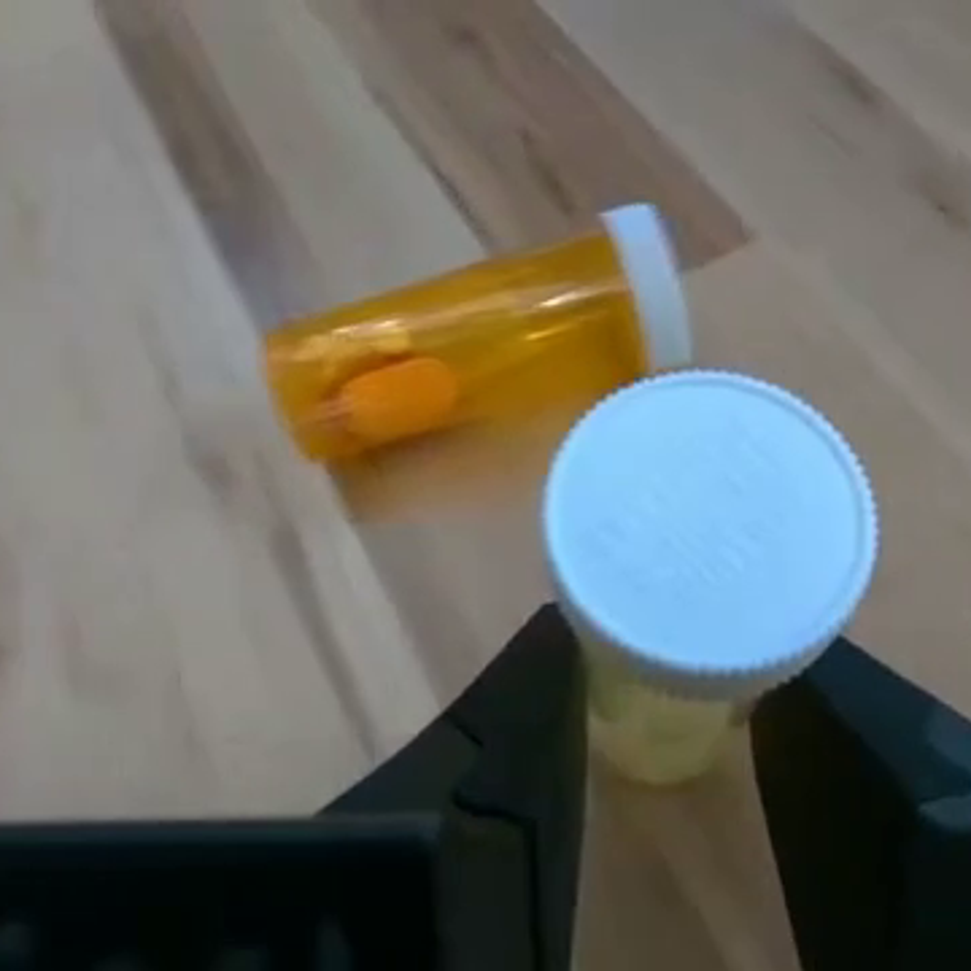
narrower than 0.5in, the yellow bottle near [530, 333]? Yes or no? no
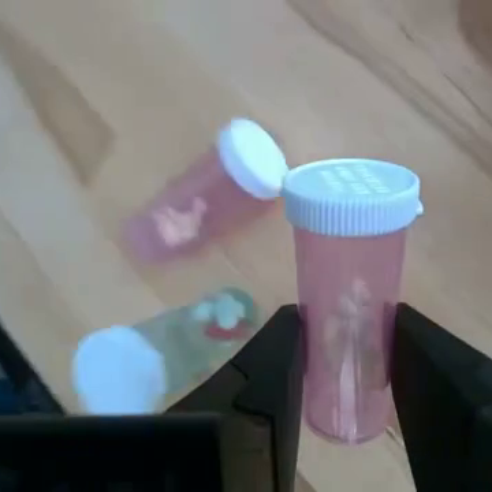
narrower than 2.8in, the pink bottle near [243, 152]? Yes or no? yes
